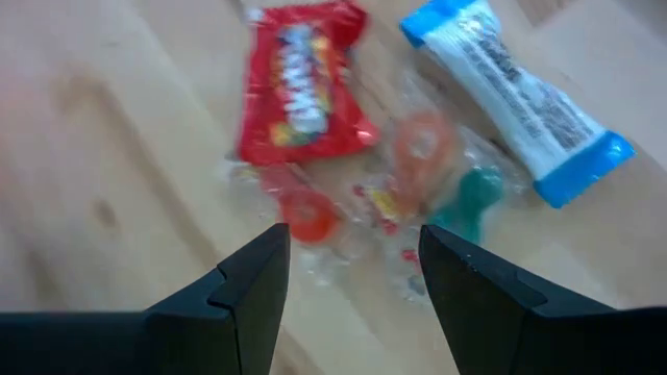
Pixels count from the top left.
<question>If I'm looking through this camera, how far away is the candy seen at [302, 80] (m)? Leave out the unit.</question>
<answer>0.146</answer>
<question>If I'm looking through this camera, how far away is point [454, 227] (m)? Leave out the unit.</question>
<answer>0.141</answer>
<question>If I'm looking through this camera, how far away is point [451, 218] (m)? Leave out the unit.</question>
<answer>0.142</answer>
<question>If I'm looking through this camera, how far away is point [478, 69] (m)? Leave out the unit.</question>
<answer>0.130</answer>
